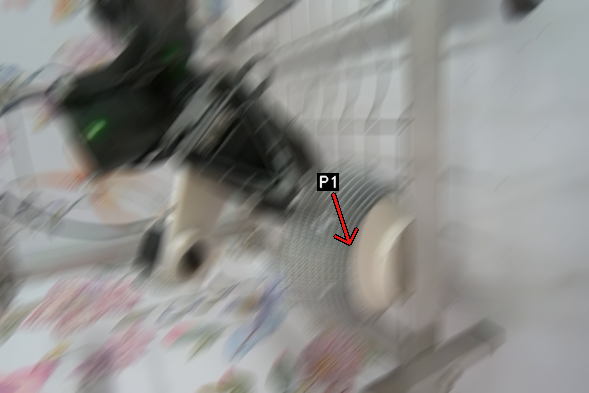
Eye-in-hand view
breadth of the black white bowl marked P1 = 3.1 in
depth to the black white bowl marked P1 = 8.1 in
